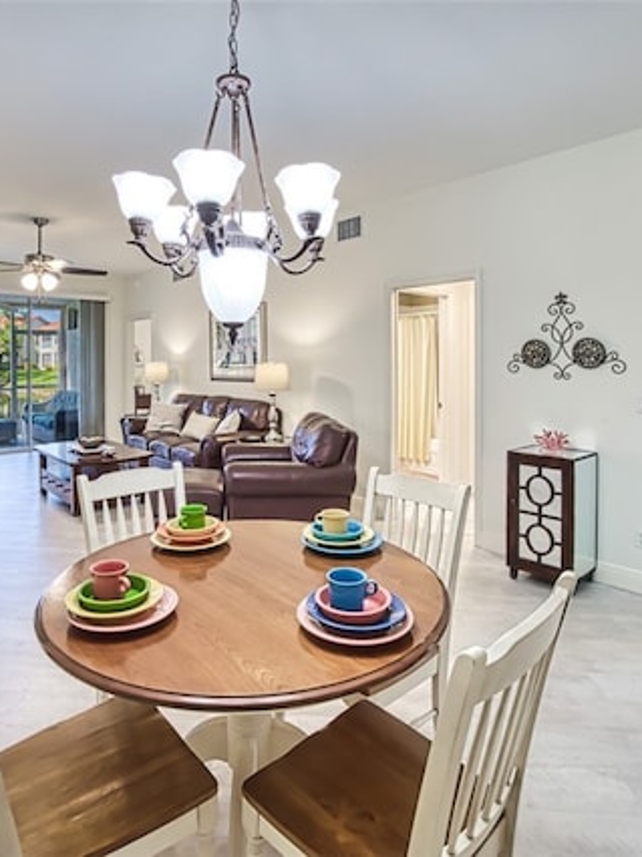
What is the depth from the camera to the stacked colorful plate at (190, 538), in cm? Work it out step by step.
Edges: (149, 537), (231, 532)
Physical size parallel to the image plane ~ 27.1 cm
Size in the image = sqrt((231 - 149)**2 + (537 - 532)**2) = 82 px
Focal length ~ 630 px
Depth = focal length * physical size / size in the image = 630 * 27.1 / 82 = 208.2 cm
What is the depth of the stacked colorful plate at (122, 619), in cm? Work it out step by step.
Edges: (67, 618), (179, 599)
Physical size parallel to the image plane ~ 27.3 cm
Size in the image = sqrt((179 - 67)**2 + (618 - 599)**2) = 114 px
Depth = focal length * physical size / size in the image = 630 * 27.3 / 114 = 150.9 cm
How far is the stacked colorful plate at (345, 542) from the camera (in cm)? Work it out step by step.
Edges: (301, 539), (384, 539)
Physical size parallel to the image plane ~ 26.9 cm
Size in the image = 384 - 301 = 83 px
Depth = focal length * physical size / size in the image = 630 * 26.9 / 83 = 204.2 cm
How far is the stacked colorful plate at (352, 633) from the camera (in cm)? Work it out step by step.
Edges: (295, 616), (414, 622)
Physical size parallel to the image plane ~ 27.0 cm
Size in the image = sqrt((414 - 295)**2 + (622 - 616)**2) = 119 px
Depth = focal length * physical size / size in the image = 630 * 27.0 / 119 = 142.9 cm
